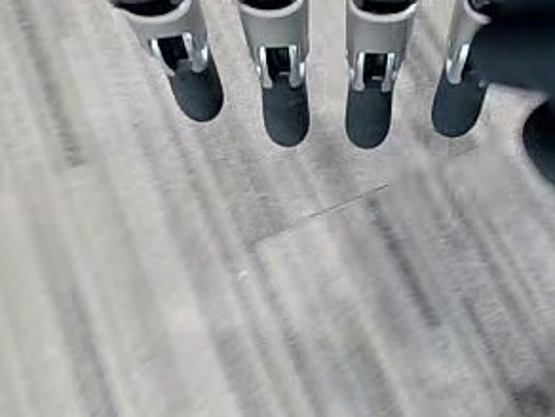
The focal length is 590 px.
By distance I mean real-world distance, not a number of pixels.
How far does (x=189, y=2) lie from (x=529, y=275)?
427 millimetres

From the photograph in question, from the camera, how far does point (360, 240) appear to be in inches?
19.21

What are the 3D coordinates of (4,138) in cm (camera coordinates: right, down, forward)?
(-23.0, -6.0, 53.9)

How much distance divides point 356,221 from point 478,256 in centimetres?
10.5

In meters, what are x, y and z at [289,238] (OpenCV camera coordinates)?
(0.011, 0.025, 0.492)

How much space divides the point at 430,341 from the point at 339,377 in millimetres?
77

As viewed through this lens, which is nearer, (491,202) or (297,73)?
(297,73)

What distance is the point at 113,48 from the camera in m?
0.566

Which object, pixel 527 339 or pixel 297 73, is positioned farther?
pixel 527 339

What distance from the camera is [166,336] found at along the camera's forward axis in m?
0.471

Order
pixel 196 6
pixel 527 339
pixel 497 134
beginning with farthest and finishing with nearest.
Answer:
pixel 497 134 > pixel 527 339 > pixel 196 6

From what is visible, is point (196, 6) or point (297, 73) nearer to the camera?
point (196, 6)

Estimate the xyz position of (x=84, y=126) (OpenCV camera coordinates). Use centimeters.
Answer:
(-16.5, -7.1, 53.9)

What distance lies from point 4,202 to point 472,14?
0.489 meters

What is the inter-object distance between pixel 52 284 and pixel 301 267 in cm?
19.6

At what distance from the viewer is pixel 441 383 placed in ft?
1.459

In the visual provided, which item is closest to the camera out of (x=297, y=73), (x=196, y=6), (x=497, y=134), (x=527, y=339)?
(x=196, y=6)

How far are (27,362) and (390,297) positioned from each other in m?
0.282

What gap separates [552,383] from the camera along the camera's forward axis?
0.440m

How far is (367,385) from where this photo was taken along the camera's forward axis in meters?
0.448

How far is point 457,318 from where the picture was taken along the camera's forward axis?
1.513ft

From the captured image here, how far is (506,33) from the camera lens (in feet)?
0.208

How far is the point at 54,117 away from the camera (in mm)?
544
